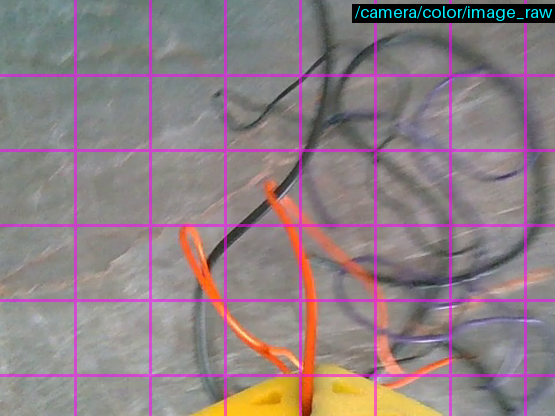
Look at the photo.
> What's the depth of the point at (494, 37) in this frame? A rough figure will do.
about 0.21 metres
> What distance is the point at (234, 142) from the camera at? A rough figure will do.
about 0.20 metres
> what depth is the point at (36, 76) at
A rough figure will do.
about 0.20 metres
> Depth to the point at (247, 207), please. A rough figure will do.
about 0.20 metres
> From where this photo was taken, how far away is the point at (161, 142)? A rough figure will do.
about 0.20 metres
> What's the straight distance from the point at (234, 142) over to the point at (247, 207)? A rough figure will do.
about 0.03 metres
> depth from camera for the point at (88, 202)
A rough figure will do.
about 0.19 metres
